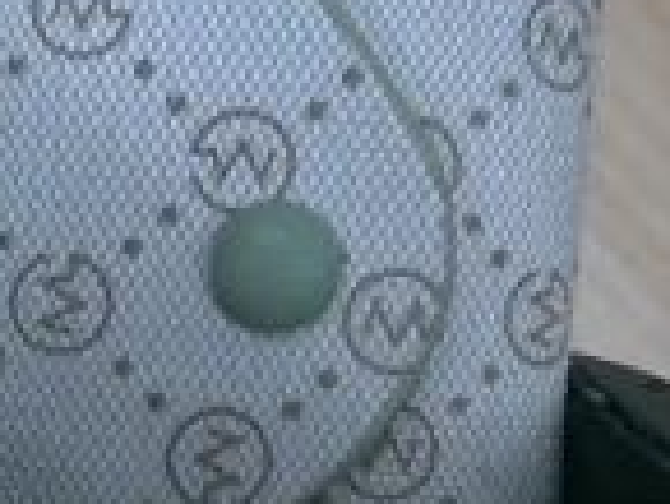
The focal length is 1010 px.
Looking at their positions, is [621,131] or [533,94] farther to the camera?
[621,131]

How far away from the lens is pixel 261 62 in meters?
0.080

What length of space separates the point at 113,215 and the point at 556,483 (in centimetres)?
4.5

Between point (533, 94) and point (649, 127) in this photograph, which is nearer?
point (533, 94)

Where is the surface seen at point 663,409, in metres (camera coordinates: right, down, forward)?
(0.026, 0.013, 0.088)

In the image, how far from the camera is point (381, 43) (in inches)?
3.25

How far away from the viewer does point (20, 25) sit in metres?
0.078

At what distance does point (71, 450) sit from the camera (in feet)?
0.261

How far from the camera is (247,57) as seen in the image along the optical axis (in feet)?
0.263

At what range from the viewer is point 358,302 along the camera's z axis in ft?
0.271

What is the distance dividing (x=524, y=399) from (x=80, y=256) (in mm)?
39

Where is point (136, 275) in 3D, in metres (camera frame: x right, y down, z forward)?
(-0.016, 0.002, 0.079)

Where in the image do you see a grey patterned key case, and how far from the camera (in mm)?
(242, 238), 80 mm

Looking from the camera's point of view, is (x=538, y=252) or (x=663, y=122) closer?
(x=538, y=252)

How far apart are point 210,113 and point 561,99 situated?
0.029 meters

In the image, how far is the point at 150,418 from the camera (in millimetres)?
80

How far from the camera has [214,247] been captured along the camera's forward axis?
0.080 metres

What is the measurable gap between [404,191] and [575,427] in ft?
0.087
